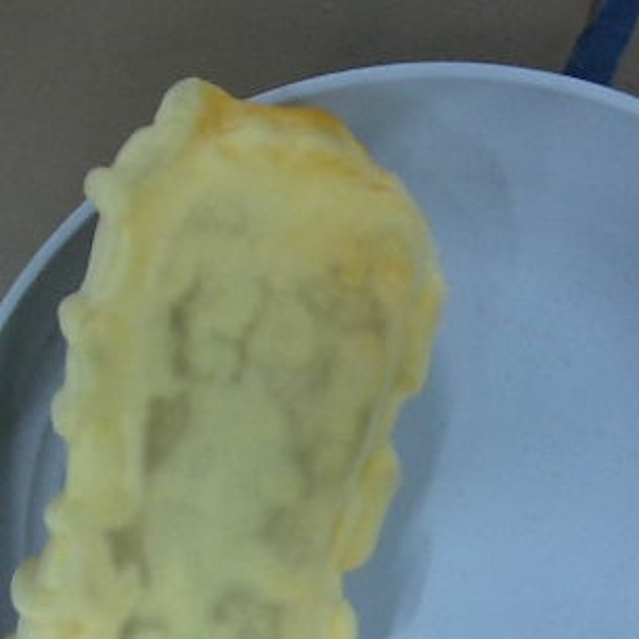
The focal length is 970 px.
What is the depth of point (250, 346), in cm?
16.5
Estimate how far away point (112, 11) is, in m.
0.22
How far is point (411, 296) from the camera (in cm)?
17.4
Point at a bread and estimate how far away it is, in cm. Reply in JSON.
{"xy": [233, 497], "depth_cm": 16.8}
